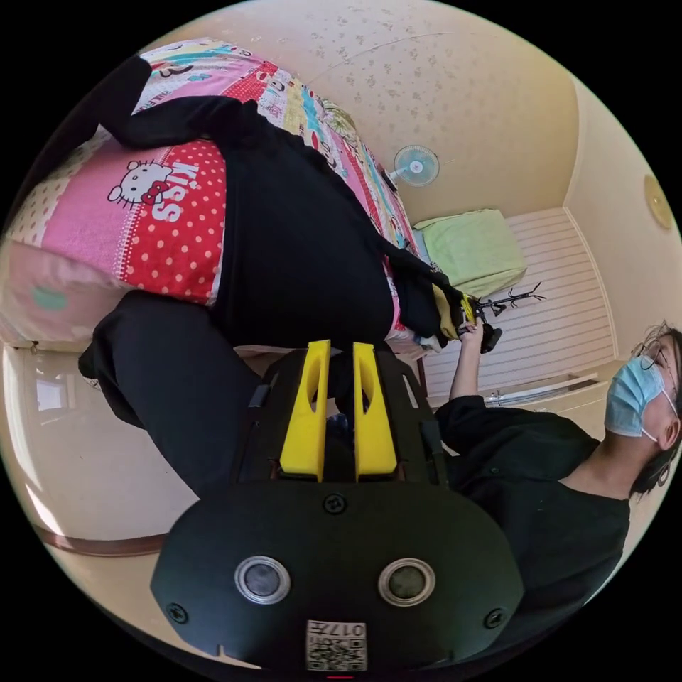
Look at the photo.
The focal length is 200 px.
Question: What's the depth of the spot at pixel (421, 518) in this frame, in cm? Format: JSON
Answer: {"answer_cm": 4.2}

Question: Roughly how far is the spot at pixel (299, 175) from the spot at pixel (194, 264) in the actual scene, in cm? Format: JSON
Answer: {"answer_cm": 33.6}

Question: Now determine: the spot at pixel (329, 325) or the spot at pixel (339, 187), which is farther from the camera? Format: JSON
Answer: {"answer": "spot at pixel (339, 187)"}

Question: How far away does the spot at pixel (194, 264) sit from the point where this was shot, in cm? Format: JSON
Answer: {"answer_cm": 17.8}

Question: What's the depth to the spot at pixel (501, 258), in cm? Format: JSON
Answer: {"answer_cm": 181.7}

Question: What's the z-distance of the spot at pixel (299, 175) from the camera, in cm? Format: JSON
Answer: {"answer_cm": 33.9}

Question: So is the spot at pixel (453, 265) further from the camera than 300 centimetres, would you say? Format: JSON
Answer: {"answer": false}

